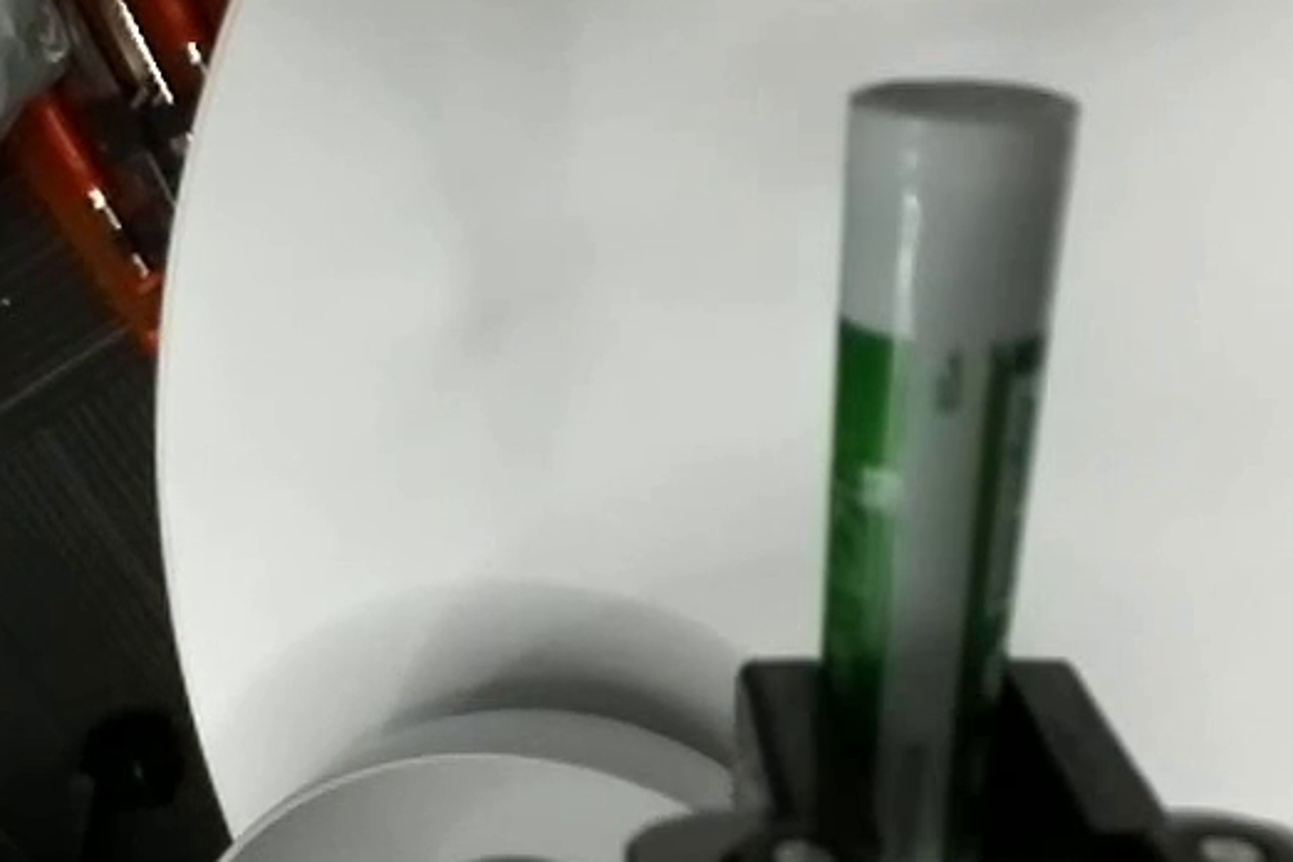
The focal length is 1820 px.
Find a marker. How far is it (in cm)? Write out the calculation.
Pixel: (949, 256)
Edge pixels: (828, 518), (1022, 538)
Apparent span = √((1022 − 828)² + (538 − 518)²) = 195 px
Physical span ≈ 1.6 cm
Depth = focal length × physical span / apparent span = 1820 × 1.6 / 195 = 14.9 cm
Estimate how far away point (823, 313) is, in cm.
39.1
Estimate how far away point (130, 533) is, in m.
1.339
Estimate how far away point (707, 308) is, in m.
0.395
